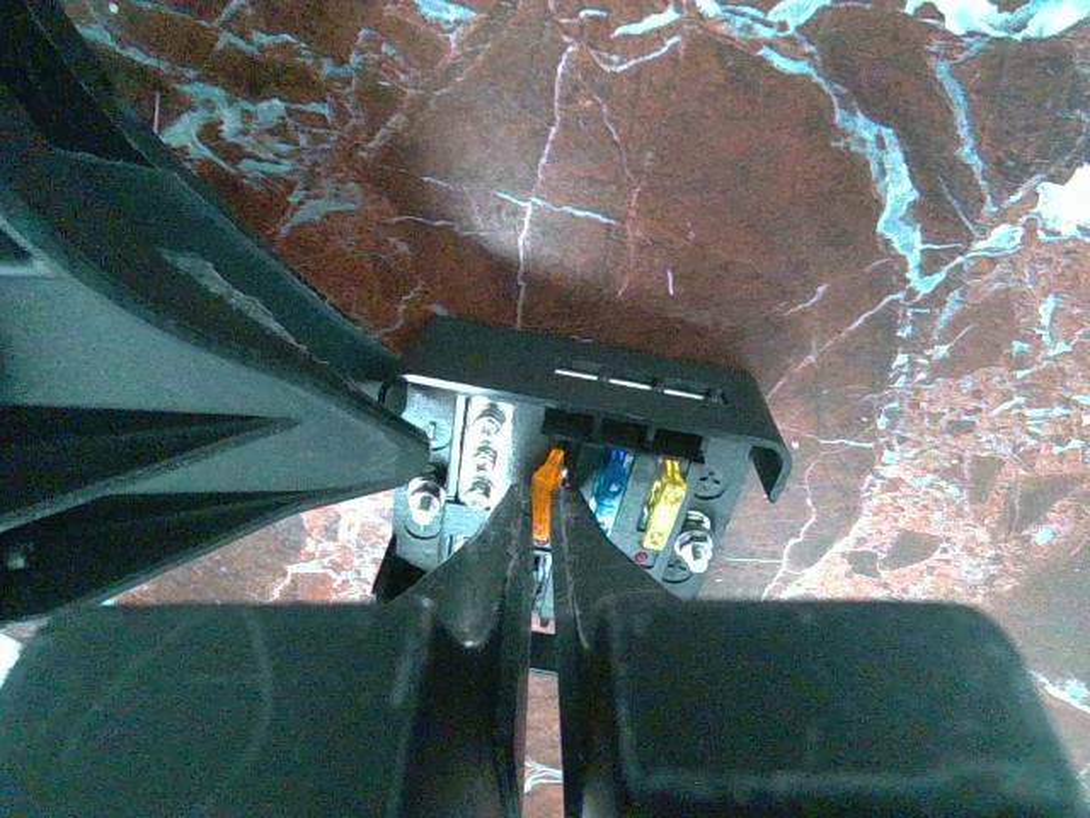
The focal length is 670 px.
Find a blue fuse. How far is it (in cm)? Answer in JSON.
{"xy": [610, 481], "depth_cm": 14.9}
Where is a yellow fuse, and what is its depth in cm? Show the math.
Pixel: (668, 493)
Edge pixels: (646, 547), (679, 466)
Size in pixels = sqrt((679 - 646)^2 + (547 - 466)^2) = 87 px
True size ≈ 2.1 cm
Distance = focal length * true size / size in pixels = 670 * 2.1 / 87 = 16.2 cm
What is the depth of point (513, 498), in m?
0.14
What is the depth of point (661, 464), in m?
0.15
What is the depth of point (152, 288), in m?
0.08
